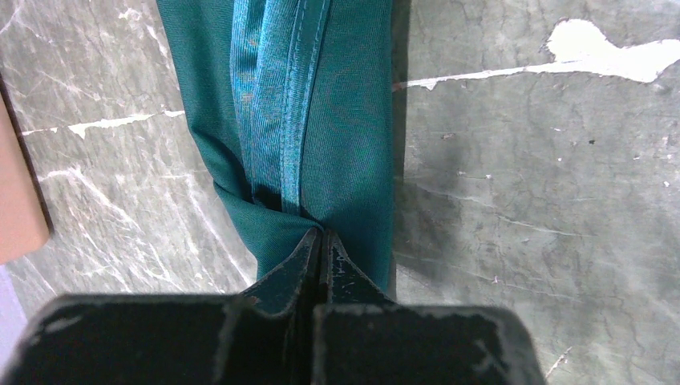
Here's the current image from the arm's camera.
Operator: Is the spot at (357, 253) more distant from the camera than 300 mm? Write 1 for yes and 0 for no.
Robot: 0
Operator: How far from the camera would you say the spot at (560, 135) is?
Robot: 10 cm
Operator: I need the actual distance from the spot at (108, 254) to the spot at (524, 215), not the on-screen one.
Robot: 30 cm
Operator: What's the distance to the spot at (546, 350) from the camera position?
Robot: 12 cm
